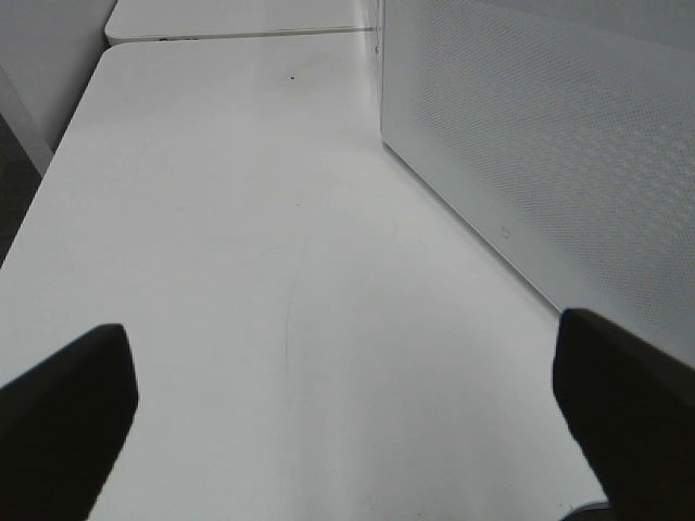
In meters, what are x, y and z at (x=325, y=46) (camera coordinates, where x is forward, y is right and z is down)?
(0.689, -0.026, -0.244)

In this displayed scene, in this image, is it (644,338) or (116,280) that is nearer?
(644,338)

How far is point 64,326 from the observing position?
16.87 inches

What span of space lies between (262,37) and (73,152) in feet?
0.93

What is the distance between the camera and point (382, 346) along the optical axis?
40.7 centimetres

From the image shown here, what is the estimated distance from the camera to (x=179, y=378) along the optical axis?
15.57 inches

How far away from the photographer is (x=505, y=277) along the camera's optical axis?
0.45 metres

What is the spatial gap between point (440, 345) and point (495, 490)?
104 millimetres

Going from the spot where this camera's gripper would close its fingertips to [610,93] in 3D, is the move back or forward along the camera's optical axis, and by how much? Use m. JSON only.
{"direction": "forward", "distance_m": 0.173}

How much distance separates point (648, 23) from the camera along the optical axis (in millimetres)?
259

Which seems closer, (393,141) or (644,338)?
(644,338)

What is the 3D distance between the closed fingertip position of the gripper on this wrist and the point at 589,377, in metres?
0.05

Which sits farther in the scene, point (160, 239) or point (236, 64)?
point (236, 64)

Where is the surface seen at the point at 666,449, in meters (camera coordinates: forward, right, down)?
(0.085, 0.051, 0.034)

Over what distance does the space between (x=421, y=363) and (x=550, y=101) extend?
201 mm

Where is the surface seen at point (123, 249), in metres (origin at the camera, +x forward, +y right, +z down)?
(0.479, -0.198, 0.011)

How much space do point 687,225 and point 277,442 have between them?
0.28 metres

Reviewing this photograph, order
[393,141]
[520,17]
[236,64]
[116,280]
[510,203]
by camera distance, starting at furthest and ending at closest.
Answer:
[236,64], [393,141], [116,280], [510,203], [520,17]

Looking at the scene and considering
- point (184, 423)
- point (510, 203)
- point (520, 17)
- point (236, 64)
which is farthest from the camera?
point (236, 64)

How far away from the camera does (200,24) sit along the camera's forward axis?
0.73 metres

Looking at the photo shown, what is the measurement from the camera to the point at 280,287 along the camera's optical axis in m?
0.45

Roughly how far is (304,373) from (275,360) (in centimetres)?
2.5

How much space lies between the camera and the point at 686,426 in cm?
8.0

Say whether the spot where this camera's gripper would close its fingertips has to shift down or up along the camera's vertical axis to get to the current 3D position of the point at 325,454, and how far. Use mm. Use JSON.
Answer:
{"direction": "down", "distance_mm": 112}

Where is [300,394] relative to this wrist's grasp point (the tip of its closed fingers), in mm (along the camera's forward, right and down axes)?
(264, -32, 81)

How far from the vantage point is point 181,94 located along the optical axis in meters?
0.63

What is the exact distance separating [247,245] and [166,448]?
179 millimetres
